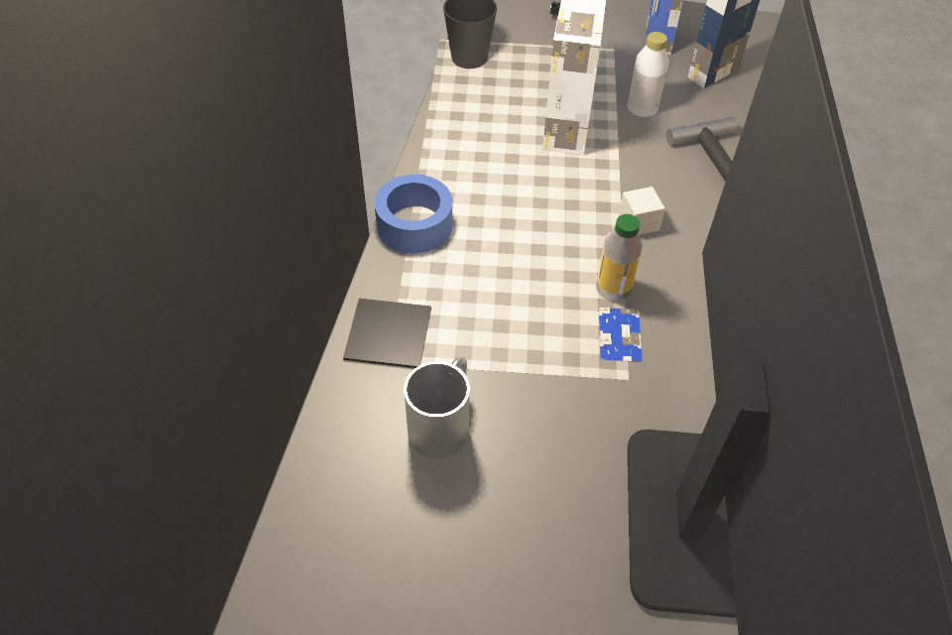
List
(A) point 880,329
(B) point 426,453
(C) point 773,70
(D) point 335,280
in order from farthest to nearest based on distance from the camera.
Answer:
(D) point 335,280, (B) point 426,453, (C) point 773,70, (A) point 880,329

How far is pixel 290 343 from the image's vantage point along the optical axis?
1.877 metres

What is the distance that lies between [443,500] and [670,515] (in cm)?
26.0

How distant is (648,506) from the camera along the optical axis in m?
1.007

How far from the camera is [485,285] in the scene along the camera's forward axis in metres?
1.215

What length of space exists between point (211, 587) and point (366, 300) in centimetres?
80.6

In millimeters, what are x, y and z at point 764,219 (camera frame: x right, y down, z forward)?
(274, -93, 838)

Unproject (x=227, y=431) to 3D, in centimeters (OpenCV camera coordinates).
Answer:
(-45.5, 20.8, 161.2)

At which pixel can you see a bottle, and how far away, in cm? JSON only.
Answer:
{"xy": [620, 259], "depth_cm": 113.5}

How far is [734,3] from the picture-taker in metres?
1.371

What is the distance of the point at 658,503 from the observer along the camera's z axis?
3.310 feet

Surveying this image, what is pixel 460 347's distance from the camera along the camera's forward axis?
3.773 feet

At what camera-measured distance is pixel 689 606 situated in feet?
3.073

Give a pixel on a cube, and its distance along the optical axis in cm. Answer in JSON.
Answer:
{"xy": [644, 208], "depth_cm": 124.5}

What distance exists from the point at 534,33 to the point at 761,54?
0.401 m

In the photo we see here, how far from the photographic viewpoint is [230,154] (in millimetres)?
1412

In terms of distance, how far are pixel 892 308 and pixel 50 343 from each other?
214.7 centimetres

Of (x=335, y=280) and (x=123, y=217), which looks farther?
(x=335, y=280)

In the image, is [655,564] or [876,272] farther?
[655,564]
